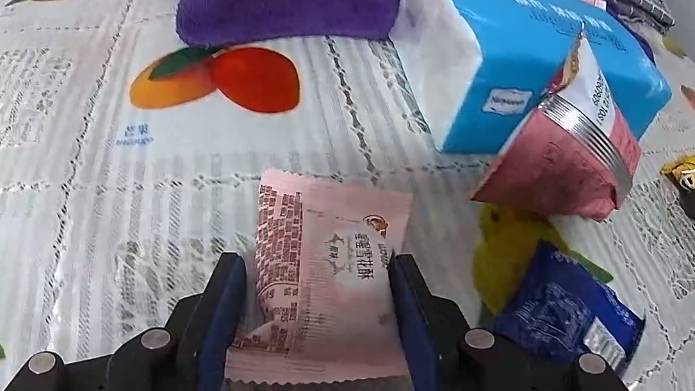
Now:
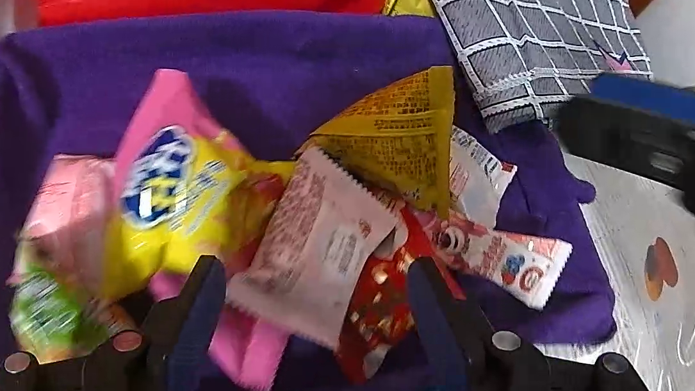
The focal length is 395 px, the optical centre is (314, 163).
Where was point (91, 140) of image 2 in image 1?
out of view
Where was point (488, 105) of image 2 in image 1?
out of view
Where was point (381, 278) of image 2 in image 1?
out of view
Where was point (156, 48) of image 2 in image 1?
out of view
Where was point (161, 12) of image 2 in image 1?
out of view
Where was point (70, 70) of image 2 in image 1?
out of view
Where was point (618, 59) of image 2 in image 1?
out of view
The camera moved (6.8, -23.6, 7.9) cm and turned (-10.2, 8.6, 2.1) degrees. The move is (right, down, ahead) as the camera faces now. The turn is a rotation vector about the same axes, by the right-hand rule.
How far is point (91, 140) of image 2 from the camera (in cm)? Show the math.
In image 1: out of view, so can't triangulate
Depth ~ 18.9 cm
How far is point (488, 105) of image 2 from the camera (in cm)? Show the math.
In image 1: out of view, so can't triangulate
Depth ~ 22.7 cm
